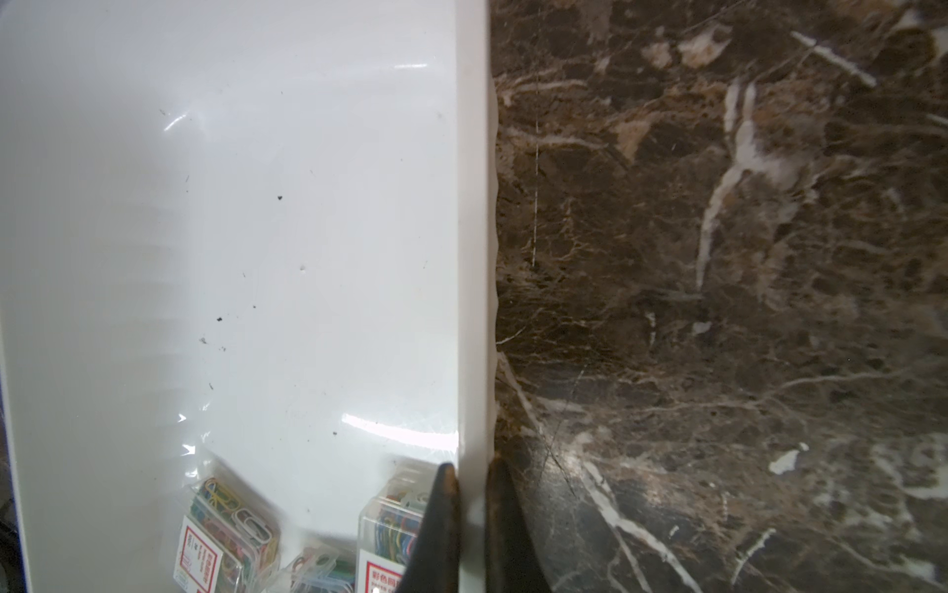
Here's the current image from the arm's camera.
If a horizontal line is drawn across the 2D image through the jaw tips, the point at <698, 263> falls above it.
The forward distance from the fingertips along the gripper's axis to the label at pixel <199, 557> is 40 millimetres.
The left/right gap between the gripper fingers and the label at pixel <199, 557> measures 153 millimetres left.
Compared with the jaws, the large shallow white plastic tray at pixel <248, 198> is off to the left.
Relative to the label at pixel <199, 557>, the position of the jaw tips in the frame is higher.
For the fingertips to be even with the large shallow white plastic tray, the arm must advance 109 millimetres.
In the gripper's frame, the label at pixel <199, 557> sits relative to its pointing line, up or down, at 116 millimetres down.
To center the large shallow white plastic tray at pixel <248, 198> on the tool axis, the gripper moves 116 millimetres left and 53 millimetres up.
